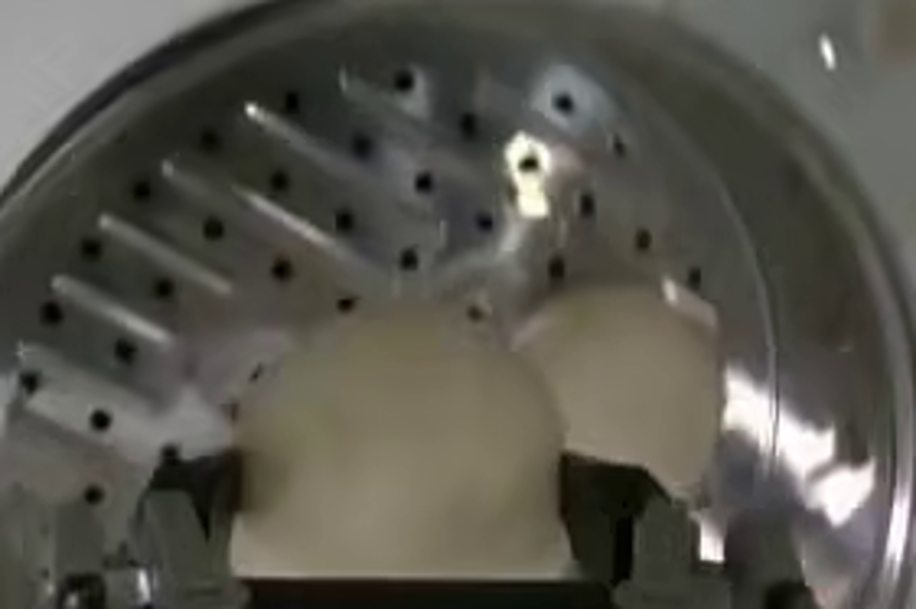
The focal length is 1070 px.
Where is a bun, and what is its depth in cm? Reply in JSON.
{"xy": [637, 369], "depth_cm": 33.0}
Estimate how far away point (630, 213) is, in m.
0.337
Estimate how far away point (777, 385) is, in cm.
34.1
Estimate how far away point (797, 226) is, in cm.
31.0
